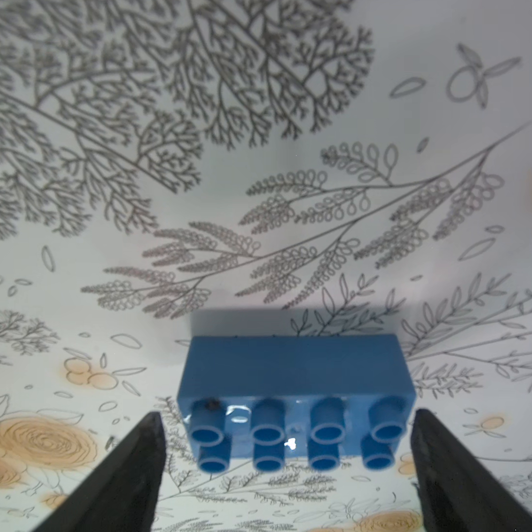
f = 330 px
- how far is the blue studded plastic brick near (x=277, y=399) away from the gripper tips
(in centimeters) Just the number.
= 1.9
